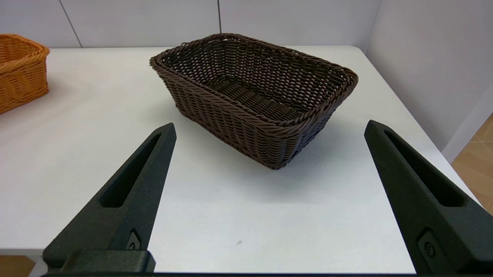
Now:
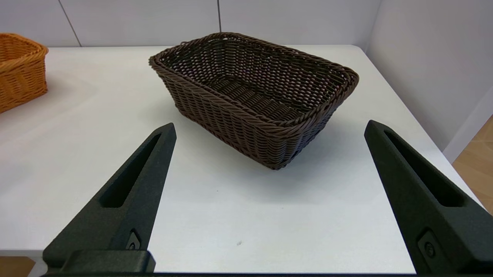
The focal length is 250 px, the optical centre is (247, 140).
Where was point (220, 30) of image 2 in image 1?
[220, 31]
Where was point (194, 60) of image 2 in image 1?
[195, 60]
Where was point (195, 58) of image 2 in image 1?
[195, 59]
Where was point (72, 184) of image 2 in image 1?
[73, 184]
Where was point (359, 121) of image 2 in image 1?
[359, 121]
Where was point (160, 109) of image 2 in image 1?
[160, 109]
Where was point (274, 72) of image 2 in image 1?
[274, 73]
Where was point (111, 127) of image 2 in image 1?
[112, 127]
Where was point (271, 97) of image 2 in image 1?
[271, 97]
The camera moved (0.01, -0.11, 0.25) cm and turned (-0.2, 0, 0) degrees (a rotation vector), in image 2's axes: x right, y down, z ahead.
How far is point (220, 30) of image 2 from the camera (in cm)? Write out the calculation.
Same point in image 1: (220, 31)
Lens distortion: small
Without the rotation = (220, 31) rotated by (0.2, 0, 0) degrees = (220, 30)
Parallax in x = 220 - 220 = 0 px, too small to triangulate
Depth by eye ≈ 73.1 cm
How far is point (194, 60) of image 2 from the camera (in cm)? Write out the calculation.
Same point in image 1: (195, 60)
Lens distortion: small
Without the rotation = (195, 60) rotated by (0.2, 0, 0) degrees = (195, 59)
Parallax in x = 195 - 194 = 1 px, too small to triangulate
Depth by eye ≈ 51.4 cm
